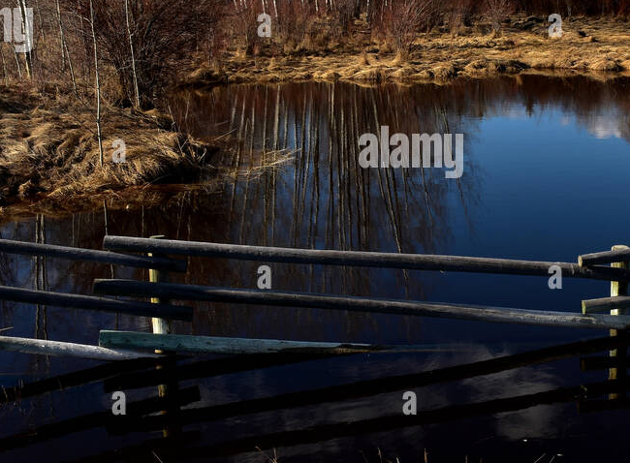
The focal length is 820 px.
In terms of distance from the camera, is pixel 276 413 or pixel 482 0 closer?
pixel 276 413

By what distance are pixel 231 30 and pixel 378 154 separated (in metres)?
16.7

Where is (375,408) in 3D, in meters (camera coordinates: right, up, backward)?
(0.49, -1.41, -6.64)

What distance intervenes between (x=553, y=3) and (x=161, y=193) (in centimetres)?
3497

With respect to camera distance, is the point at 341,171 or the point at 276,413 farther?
the point at 341,171

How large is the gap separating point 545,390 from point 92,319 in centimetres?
463

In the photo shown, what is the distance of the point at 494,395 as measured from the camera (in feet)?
22.2

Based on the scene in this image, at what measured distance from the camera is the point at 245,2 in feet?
116

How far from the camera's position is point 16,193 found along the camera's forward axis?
1357 centimetres

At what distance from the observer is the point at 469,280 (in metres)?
9.37

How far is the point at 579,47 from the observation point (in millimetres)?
31770

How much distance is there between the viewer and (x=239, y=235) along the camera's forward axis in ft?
37.3

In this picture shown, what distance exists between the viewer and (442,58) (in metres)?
29.5

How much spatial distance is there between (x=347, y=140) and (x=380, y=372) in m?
11.0

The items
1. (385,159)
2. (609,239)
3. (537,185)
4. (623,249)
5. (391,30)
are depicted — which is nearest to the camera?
(623,249)

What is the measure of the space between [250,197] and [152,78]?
244 inches

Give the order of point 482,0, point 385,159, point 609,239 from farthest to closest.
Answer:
point 482,0 > point 385,159 > point 609,239

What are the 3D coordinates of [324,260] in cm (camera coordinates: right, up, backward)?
(9, -24, -698)

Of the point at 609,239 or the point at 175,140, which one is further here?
the point at 175,140

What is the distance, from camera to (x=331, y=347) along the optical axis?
7.54 meters

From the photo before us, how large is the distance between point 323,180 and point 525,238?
4650mm

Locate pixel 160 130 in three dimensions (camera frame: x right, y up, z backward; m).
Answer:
(-2.93, 1.95, -16.16)

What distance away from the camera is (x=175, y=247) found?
689 cm
